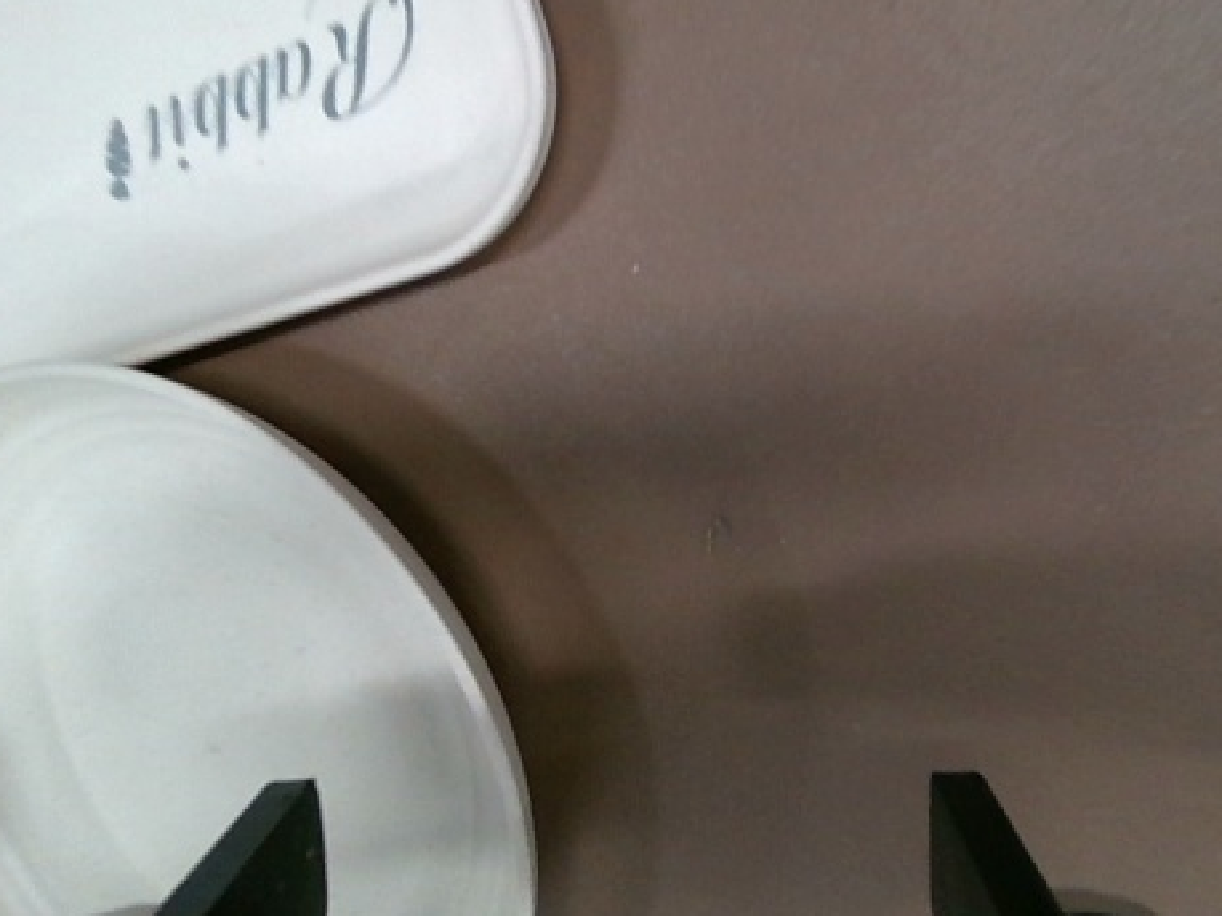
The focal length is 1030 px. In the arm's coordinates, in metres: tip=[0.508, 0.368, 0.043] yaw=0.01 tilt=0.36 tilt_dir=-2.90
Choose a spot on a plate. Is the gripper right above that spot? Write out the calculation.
Plate: pixel (123, 613)
Where the gripper would land: (717, 678)
Error right in the image ~ -0.154 m
Error up in the image ~ -0.005 m (measured in the arm's xy plane; from this camera angle, the point appears above the landing spot)
Image right, in the arm's axes = (cos(yaw), sin(yaw)) = (cos(0.01), sin(0.01)) = (1.000, 0.010)
Image up, in the arm's axes = (-sin(yaw), cos(yaw)) = (-0.010, 1.000)
Move = error right * image right + error up * image up = -0.154 * (1.000, 0.010) + (-0.005) * (-0.010, 1.000) = (-0.154, -0.007) m
Target = tip + move = (0.508, 0.368) + (-0.154, -0.007) = (0.354, 0.361) m
Distance to move = sqrt((-0.154)**2 + (-0.007)**2) = 0.154 m
Lined up (within 0.02 m)? 0.154 >= 0.02, so no
